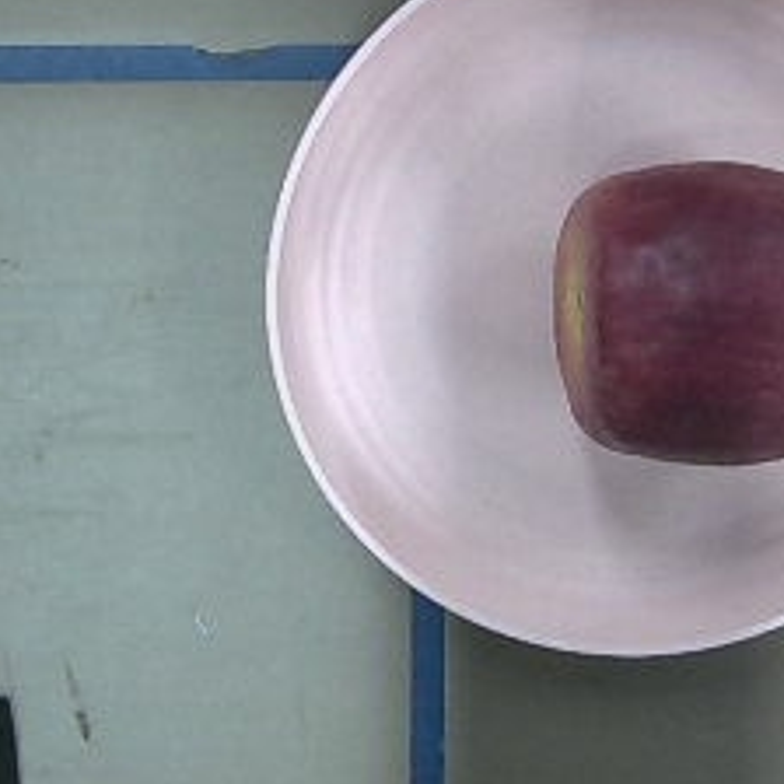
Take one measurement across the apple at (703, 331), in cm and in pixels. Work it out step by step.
Actual size ≈ 7.2 cm
Edges: (703, 162), (703, 463)
Size in the image = 463 - 162 = 301 px
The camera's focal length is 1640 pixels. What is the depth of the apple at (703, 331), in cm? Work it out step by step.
Depth = focal length · actual size / size in the image = 1640 · 7.2 / 301 = 39.2 cm
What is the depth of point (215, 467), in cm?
46.6
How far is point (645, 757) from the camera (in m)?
0.487
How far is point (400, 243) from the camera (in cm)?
44.4
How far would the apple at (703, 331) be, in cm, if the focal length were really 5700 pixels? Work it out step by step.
Depth = focal length · actual size / size in the image = 5700 · 7.2 / 301 = 136.3 cm
